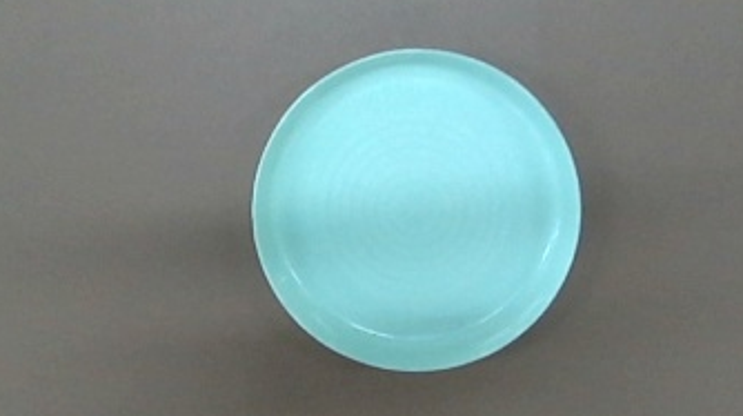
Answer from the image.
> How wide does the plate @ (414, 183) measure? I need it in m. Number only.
0.183
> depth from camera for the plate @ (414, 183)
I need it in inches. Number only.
19.5
